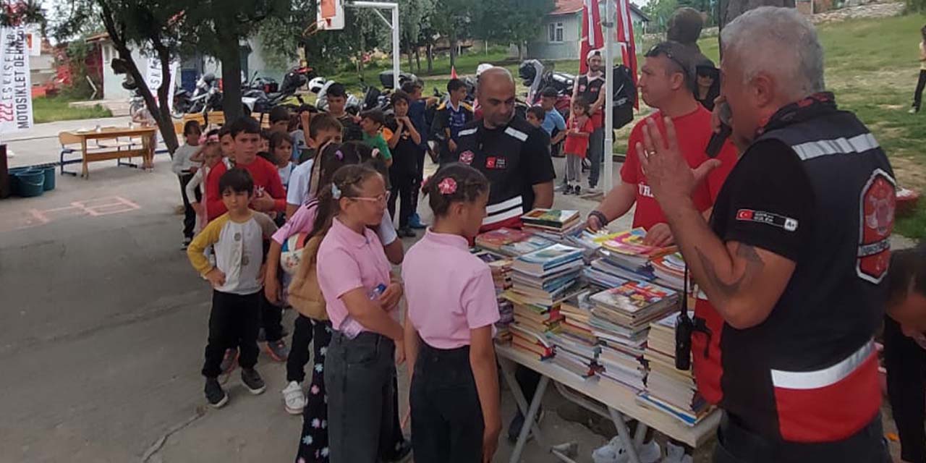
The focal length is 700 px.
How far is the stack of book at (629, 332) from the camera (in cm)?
229.1
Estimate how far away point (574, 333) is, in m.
2.455
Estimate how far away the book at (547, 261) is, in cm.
253.5
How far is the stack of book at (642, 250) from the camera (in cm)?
250.6
